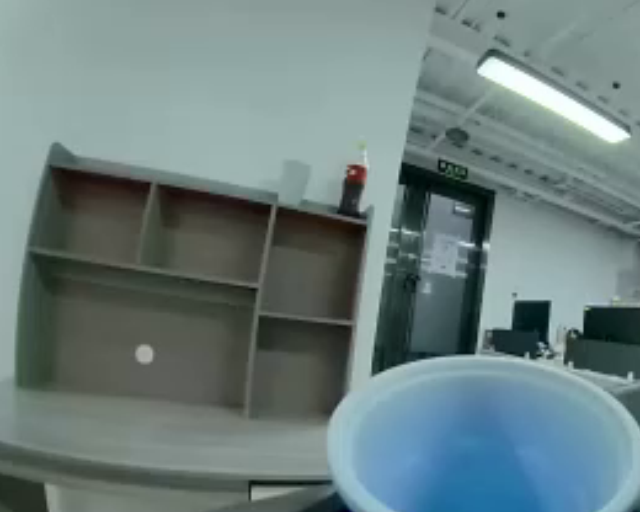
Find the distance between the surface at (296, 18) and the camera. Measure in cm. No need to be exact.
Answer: That's 124 cm.
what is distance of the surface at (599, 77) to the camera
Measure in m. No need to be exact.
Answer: About 2.06 m from the camera.
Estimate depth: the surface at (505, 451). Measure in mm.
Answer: Roughly 81 mm.
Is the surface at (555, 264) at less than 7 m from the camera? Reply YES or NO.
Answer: YES
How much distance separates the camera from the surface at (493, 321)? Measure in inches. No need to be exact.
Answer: 150 in from the camera.
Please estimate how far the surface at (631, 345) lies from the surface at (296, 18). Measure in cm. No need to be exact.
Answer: That's roughly 265 cm.
